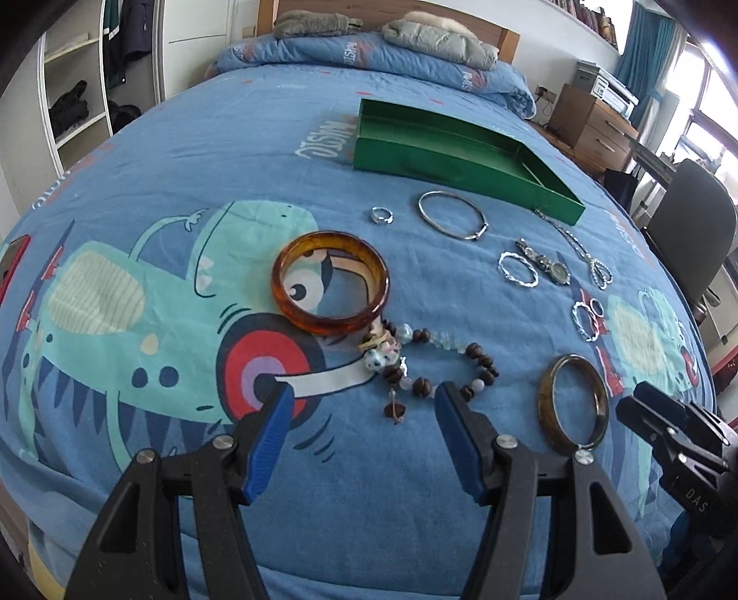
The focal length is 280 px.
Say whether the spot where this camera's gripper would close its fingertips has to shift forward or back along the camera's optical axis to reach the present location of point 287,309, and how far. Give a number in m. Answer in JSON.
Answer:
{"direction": "forward", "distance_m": 0.028}

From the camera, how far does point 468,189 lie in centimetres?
27.0

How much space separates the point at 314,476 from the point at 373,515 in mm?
35

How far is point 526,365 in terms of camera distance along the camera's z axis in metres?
0.166

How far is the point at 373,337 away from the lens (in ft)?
0.527

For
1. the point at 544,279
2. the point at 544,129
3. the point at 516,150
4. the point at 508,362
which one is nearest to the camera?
the point at 508,362

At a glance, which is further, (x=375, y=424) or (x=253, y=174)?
(x=253, y=174)

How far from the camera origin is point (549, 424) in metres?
0.141

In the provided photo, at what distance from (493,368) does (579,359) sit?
0.083 metres

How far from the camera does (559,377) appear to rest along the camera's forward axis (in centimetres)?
16.3

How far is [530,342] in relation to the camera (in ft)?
0.579

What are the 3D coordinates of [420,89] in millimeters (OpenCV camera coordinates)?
(185, -741, 722)

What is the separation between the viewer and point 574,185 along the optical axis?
0.439 m

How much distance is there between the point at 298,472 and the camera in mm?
118

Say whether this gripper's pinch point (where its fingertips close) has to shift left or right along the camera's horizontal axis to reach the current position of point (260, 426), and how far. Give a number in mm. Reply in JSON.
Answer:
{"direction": "left", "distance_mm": 34}

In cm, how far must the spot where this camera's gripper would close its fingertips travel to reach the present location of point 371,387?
1.9

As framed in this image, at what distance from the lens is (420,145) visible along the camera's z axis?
33.1 cm

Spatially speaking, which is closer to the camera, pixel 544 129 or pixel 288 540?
pixel 288 540

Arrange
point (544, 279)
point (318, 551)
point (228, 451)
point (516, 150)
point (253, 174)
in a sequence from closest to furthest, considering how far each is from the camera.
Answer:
point (228, 451)
point (318, 551)
point (544, 279)
point (253, 174)
point (516, 150)

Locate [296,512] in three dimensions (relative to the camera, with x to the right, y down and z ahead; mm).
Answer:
(-33, 96, 108)

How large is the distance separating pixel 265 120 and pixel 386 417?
0.428m

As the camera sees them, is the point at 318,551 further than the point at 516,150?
No

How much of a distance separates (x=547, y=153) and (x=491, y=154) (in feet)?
1.328

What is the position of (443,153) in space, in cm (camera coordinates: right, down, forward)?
(7.7, -15.4, 23.9)

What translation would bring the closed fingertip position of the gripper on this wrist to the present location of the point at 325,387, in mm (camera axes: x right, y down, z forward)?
(-21, 6, 15)

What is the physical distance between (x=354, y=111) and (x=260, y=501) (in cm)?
52.6

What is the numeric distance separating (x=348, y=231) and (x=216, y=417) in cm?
15.5
